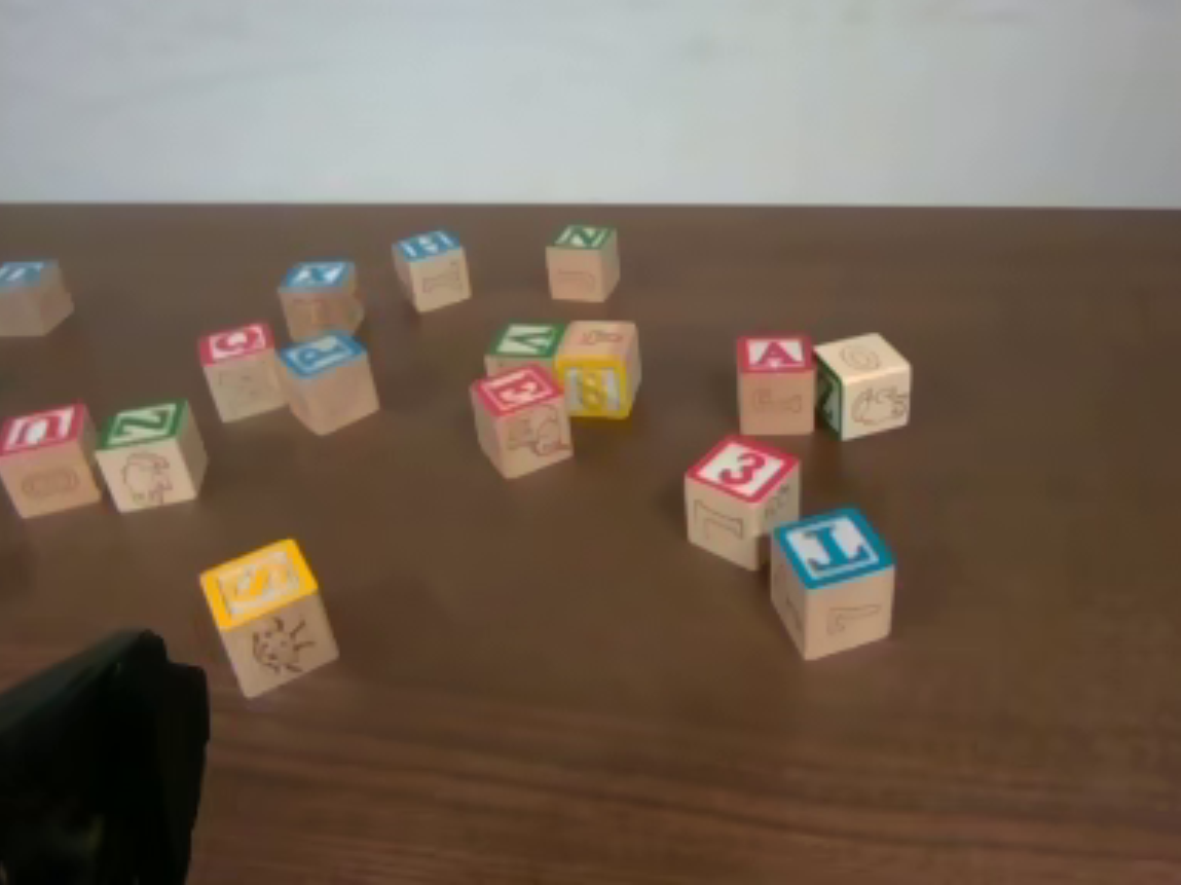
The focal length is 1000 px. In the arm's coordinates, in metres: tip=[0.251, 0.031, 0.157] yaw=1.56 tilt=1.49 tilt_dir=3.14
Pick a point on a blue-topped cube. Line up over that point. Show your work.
Blue-topped cube: pixel (831, 575)
Going straight down, the gripper lands: below the picture
Error right in the picture ≈ 0.037 m
Error up in the picture ≈ 0.160 m
Picture right, in the arm's axes = (cos(yaw), sin(yaw)) = (cos(1.56), sin(1.56)) = (0.011, 1.000)
Picture up, in the arm's axes = (-sin(yaw), cos(yaw)) = (-1.000, 0.011)
Move = error right × picture right + error up × picture up = 0.037 × (0.011, 1.000) + 0.160 × (-1.000, 0.011) = (-0.160, 0.039) m
Goal = tip + move = (0.251, 0.031) + (-0.160, 0.039) = (0.091, 0.070) m
Distance to move = √((-0.160)² + 0.039²) = 0.165 m
Lined up before moving (within 0.02 m)? 0.165 ≥ 0.02, so no
